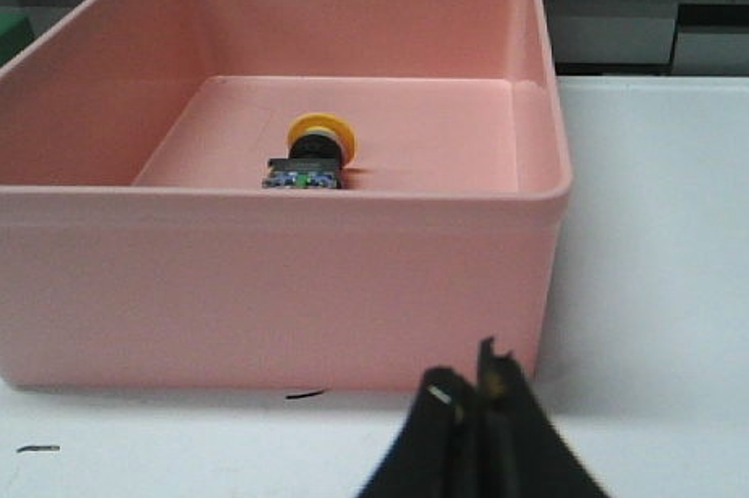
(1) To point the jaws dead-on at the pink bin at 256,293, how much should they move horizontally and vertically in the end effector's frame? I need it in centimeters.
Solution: Left by 7.8 cm and down by 6.1 cm
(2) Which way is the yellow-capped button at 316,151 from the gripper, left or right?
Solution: Left
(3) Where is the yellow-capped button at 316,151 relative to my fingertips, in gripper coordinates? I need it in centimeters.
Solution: Left by 8.2 cm, down by 5.0 cm and forward by 31.0 cm
